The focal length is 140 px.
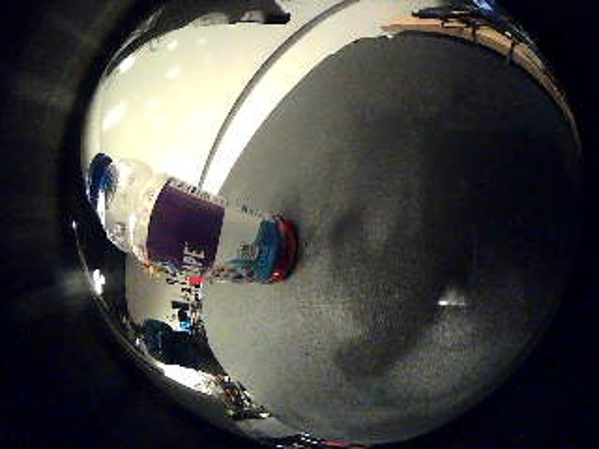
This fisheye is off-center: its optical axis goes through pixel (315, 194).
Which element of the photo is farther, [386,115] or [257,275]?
[386,115]

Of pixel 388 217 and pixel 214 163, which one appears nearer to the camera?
pixel 388 217

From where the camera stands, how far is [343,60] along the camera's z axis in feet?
0.913

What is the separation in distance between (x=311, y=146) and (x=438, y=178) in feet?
0.488

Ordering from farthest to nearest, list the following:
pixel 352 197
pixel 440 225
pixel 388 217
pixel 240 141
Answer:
pixel 240 141 → pixel 352 197 → pixel 388 217 → pixel 440 225

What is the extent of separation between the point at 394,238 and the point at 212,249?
0.107 metres

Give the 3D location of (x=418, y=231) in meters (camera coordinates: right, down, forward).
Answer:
(0.051, 0.024, 0.068)

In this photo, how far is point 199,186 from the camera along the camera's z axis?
2.545 ft

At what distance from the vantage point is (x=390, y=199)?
88 millimetres

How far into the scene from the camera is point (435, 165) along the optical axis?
0.243 feet

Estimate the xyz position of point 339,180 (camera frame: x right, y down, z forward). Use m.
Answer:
(0.013, -0.007, 0.124)

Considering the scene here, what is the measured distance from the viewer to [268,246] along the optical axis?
9.6 centimetres

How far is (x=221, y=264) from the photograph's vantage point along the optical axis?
0.070 metres

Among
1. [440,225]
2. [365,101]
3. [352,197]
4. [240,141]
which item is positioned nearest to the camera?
[440,225]

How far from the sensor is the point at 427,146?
0.082m

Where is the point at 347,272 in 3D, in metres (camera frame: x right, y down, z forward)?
(0.014, 0.055, 0.085)

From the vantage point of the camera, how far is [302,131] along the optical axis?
225 millimetres

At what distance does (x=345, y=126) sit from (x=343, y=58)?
297 mm

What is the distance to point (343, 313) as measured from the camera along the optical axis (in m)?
0.072

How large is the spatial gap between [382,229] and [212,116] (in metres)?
0.779

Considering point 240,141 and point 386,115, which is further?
point 240,141

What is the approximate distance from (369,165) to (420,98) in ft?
0.267

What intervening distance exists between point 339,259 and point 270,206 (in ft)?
0.436
